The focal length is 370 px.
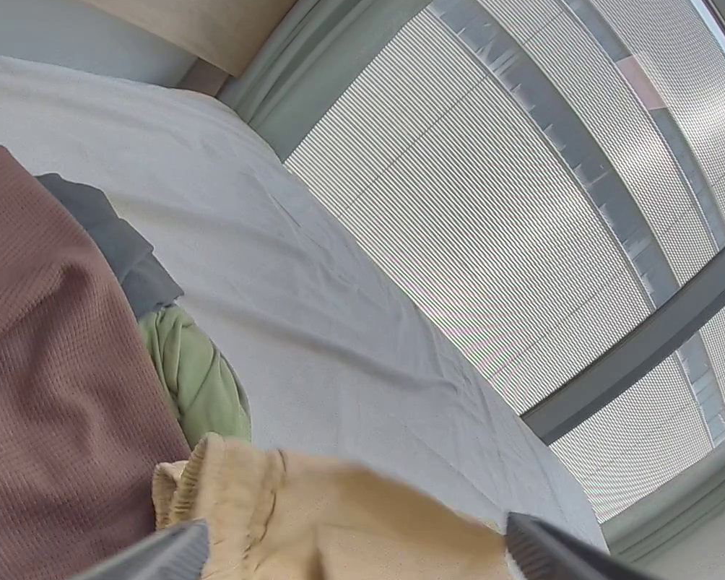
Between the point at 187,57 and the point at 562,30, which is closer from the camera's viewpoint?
the point at 187,57

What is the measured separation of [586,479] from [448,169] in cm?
142.4

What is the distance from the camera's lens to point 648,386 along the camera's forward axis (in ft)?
4.074

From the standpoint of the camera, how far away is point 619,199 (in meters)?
1.138

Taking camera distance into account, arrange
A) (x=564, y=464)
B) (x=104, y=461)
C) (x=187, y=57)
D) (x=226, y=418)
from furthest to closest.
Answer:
(x=564, y=464)
(x=187, y=57)
(x=226, y=418)
(x=104, y=461)

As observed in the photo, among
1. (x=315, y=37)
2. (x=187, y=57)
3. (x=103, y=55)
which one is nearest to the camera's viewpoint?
(x=103, y=55)

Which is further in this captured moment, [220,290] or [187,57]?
[187,57]

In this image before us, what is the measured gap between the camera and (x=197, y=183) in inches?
19.46

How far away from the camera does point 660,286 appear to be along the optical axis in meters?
1.225

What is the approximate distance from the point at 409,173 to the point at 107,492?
113.9cm

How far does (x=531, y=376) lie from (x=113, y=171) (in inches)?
56.45

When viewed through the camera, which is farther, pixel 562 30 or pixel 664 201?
pixel 664 201

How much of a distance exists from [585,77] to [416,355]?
105.6cm

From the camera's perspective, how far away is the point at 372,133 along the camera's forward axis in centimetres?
110.8

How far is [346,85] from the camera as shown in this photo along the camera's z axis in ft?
3.224

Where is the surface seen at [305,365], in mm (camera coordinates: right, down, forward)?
(-61, 81, 396)

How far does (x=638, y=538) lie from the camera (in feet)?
4.241

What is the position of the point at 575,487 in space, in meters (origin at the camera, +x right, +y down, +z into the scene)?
(0.843, 0.746, 1.221)

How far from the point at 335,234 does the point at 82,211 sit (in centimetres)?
73.9

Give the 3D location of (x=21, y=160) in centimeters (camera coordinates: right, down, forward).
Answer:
(-28.5, -11.8, 24.0)

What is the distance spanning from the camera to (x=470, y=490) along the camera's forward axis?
48.6cm

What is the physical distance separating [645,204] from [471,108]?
710 mm

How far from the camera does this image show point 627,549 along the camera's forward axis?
131.1cm
